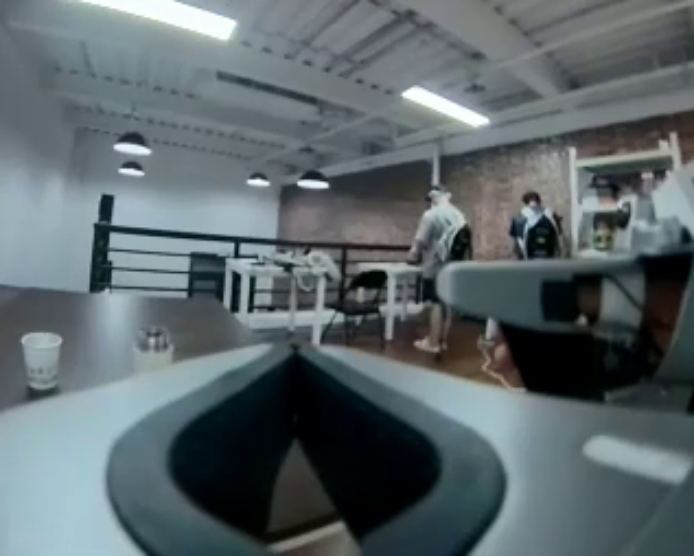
**In terms of distance to the camera, which is greater: the spot at (55, 64) or the cup at pixel (38, 355)? Answer in a sentence.**
Of the spot at (55, 64) and the cup at pixel (38, 355), the one farther from the camera is the spot at (55, 64).

**Now find how far the cup at pixel (38, 355) is from the spot at (40, 101). (Unit: m) Answer in a sentence.**
The spot at (40, 101) and the cup at pixel (38, 355) sit about 4.36 meters from each other.

**6 meters: is the spot at (40, 101) farther than that from the camera? (yes/no)**
no

**Tell me the distance between the spot at (95, 44) and the spot at (327, 86). (Unit: m) Reply in plain English.**
Straight-line distance, the spot at (95, 44) to the spot at (327, 86): 2.65 meters.

